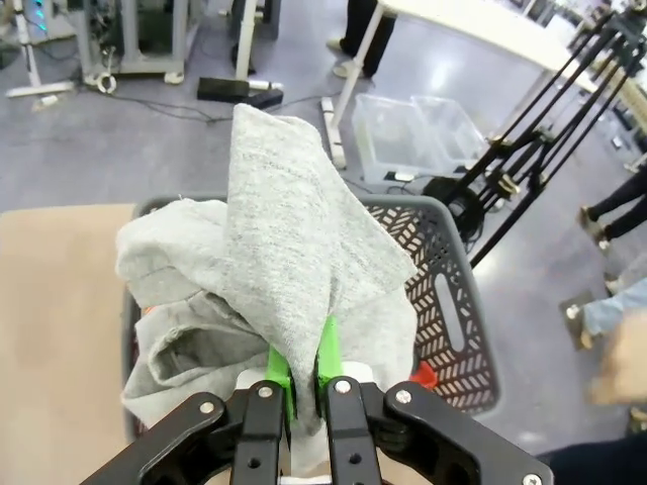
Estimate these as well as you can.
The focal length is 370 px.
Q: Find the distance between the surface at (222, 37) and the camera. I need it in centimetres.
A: Looks like 218.4 centimetres.
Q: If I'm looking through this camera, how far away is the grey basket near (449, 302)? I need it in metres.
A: 0.356 metres from the camera.
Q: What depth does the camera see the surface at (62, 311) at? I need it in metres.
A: Estimated at 0.340 metres.
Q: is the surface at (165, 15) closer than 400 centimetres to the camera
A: yes
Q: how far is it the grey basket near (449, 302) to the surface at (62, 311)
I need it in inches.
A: Approximately 16.7 inches.
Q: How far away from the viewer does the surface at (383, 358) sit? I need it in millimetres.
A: Close to 155 millimetres.
